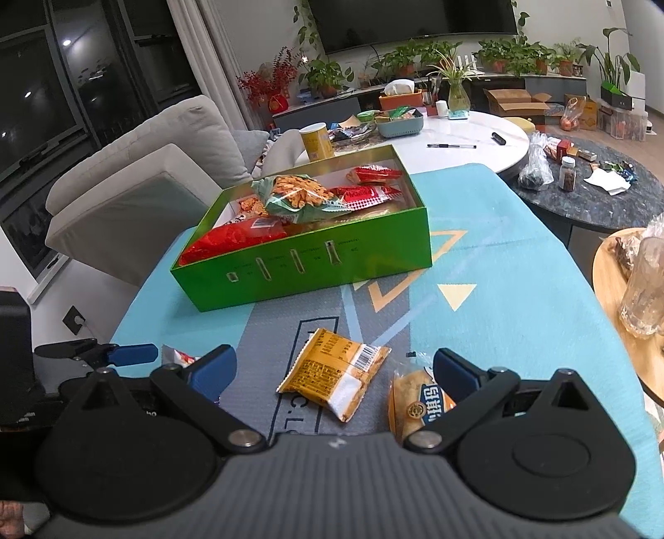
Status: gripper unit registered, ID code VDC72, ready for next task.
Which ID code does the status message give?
The ID code is VDC72.
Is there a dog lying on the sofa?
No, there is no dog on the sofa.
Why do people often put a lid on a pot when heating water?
A lid keeps heat in, so the water boils sooner.
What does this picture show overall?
A black gripper reaches over a blue-covered table with wrapped snacks and an open box of packets, in a living room with a sofa, plants and other tables.
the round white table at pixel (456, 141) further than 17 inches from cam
yep
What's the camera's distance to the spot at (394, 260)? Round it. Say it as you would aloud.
twelve inches
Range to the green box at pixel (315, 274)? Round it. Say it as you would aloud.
twelve inches
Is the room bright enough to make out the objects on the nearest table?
Yes, the room is well lit and the objects on the nearest table are easy to see.
